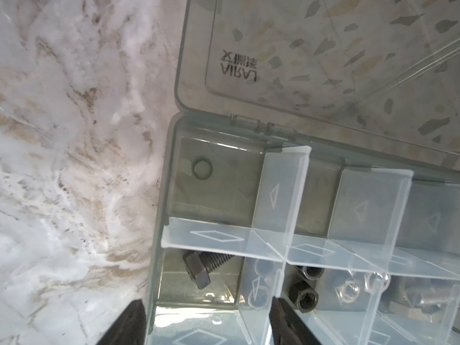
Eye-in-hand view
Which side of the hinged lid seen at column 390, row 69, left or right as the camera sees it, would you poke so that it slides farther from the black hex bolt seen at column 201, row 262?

left

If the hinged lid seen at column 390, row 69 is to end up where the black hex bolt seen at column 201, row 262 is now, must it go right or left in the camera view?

left

